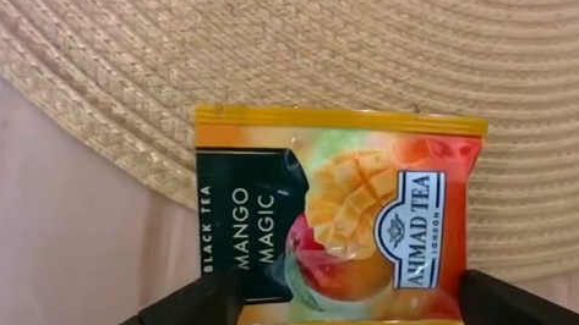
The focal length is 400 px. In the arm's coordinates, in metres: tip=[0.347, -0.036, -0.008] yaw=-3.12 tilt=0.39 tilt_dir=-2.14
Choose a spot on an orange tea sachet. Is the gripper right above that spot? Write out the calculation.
Orange tea sachet: at (337, 241)
Going straight down, the gripper lands at: (352, 285)
Error right in the image ≈ -0.005 m
Error up in the image ≈ 0.012 m
Image right, in the arm's axes = (cos(yaw), sin(yaw)) = (cos(-3.12), sin(-3.12)) = (-1.000, -0.022)
Image up, in the arm's axes = (-sin(yaw), cos(yaw)) = (0.022, -1.000)
Move = error right × image right + error up × image up = -0.005 × (-1.000, -0.022) + 0.012 × (0.022, -1.000) = (0.005, -0.012) m
Goal = tip + move = (0.347, -0.036) + (0.005, -0.012) = (0.352, -0.048) m
Length of the move = √(0.005² + (-0.012)²) = 0.013 m
Lined up (within 0.02 m)? 0.013 < 0.02, so yes
